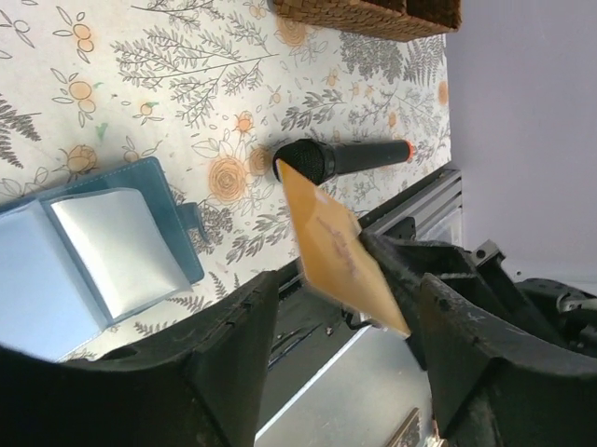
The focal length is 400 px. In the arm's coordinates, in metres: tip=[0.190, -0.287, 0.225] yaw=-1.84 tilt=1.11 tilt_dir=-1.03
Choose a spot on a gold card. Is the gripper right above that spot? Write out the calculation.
Gold card: pixel (342, 272)
Spot straight below the gripper: (338, 276)
Gap right in the image ≈ 0.004 m
Gap up in the image ≈ 0.001 m
Image right, in the arm's axes = (cos(yaw), sin(yaw)) = (cos(-1.84), sin(-1.84)) = (-0.266, -0.964)
Image up, in the arm's axes = (-sin(yaw), cos(yaw)) = (0.964, -0.266)
Move = gap right * image right + gap up * image up = 0.004 * (-0.266, -0.964) + 0.001 * (0.964, -0.266) = (0.000, -0.004) m
Target = tip + move = (0.190, -0.287) + (0.000, -0.004) = (0.190, -0.291) m
Distance to move = sqrt(0.000^2 + (-0.004)^2) = 0.004 m
Lined up (within 0.02 m)? 0.004 < 0.02, so yes
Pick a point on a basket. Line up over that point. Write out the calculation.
Basket: pixel (403, 20)
Spot straight below the gripper: (338, 276)
Gap right in the image ≈ 0.275 m
Gap up in the image ≈ 0.188 m
Image right, in the arm's axes = (cos(yaw), sin(yaw)) = (cos(-1.84), sin(-1.84)) = (-0.266, -0.964)
Image up, in the arm's axes = (-sin(yaw), cos(yaw)) = (0.964, -0.266)
Move = gap right * image right + gap up * image up = 0.275 * (-0.266, -0.964) + 0.188 * (0.964, -0.266) = (0.108, -0.315) m
Target = tip + move = (0.190, -0.287) + (0.108, -0.315) = (0.298, -0.602) m
Distance to move = sqrt(0.108^2 + (-0.315)^2) = 0.333 m
Lined up to begin with (within 0.02 m)? 0.333 >= 0.02, so no
